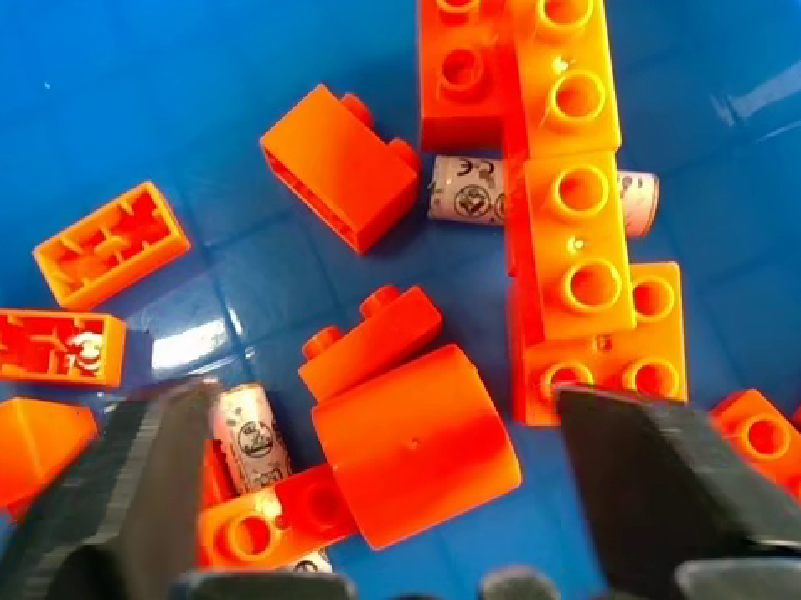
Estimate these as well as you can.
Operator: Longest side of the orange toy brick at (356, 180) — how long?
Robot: around 3.2 centimeters
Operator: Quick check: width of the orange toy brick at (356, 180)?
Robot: around 2.1 centimeters
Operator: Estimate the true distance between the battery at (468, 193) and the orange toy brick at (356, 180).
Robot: around 2.3 centimeters
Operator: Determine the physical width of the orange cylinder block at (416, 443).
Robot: around 2.9 centimeters
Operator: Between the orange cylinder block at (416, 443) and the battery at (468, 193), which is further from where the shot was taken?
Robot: the battery
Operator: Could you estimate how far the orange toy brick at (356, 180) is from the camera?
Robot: around 13.6 centimeters
